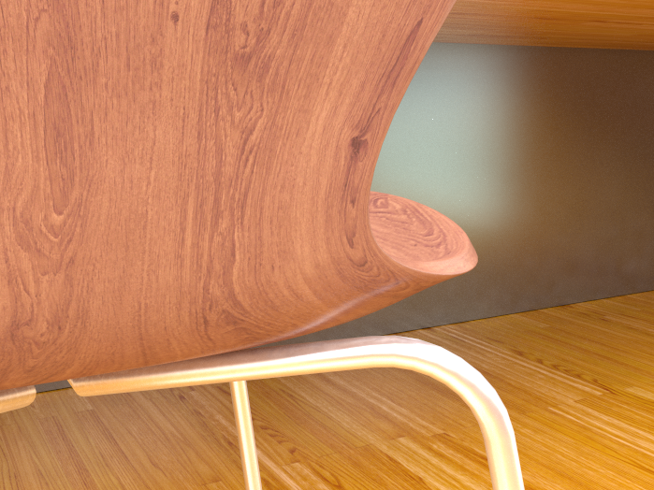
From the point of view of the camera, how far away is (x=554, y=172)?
5.75 feet

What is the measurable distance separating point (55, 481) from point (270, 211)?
2.83 feet

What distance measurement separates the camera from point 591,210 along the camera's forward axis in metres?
1.82

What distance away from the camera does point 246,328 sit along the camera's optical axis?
0.28 m

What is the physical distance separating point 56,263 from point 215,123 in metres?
0.06

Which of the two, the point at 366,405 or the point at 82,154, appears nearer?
the point at 82,154

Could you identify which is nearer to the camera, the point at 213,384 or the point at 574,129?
the point at 213,384

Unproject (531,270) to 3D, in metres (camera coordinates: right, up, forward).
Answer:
(0.44, -0.05, 1.76)

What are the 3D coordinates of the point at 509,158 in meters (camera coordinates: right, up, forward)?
(0.37, 0.18, 1.69)

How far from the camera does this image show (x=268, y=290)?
0.90 ft

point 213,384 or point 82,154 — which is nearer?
point 82,154

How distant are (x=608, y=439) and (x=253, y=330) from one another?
95cm

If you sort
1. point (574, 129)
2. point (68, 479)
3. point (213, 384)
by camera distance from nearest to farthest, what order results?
point (68, 479)
point (213, 384)
point (574, 129)

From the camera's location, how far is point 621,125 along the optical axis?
183cm

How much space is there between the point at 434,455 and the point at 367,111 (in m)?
0.87

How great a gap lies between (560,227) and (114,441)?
1.07 meters

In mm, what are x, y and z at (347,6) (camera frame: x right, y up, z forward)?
(6, 74, 253)

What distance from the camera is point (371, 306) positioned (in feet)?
1.03

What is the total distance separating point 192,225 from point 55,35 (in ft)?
0.22

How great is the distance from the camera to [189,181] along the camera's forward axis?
24cm

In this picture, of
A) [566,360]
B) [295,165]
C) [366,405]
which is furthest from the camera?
[566,360]

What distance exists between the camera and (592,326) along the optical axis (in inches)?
65.1

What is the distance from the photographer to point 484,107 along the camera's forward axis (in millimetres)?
1637
